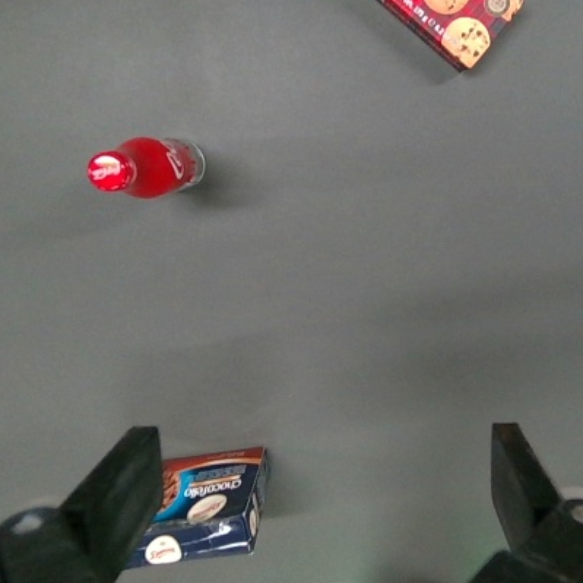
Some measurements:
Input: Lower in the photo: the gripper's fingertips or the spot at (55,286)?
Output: In the photo, the gripper's fingertips appear lower than the spot at (55,286).
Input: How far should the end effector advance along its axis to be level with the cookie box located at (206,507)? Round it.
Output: It's 12 inches.
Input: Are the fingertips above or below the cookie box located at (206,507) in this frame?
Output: In the frame, the fingertips are above the cookie box located at (206,507).
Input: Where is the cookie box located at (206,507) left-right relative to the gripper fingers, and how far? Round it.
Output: I'd say 5 inches left.
